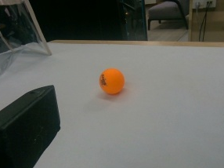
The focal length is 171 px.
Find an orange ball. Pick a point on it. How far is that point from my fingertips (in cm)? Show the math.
Where the fingertips would meet: at (144, 104), depth ~ 11.2 cm
Orange ball: at (112, 81), depth ~ 25.4 cm
Ahead = object depth - fingertip depth = 25.4 - 11.2 = 14.2 cm
Right of the fingertips ~ -3.6 cm
Down from the fingertips ~ -2.6 cm
Total distance = sqrt(ahead**2 + right**2 + down**2) = sqrt(14.2**2 + (-3.6)**2 + (-2.6)**2) = 14.9 cm
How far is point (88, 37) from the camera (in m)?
1.501
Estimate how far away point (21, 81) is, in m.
0.374
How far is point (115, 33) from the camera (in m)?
1.710
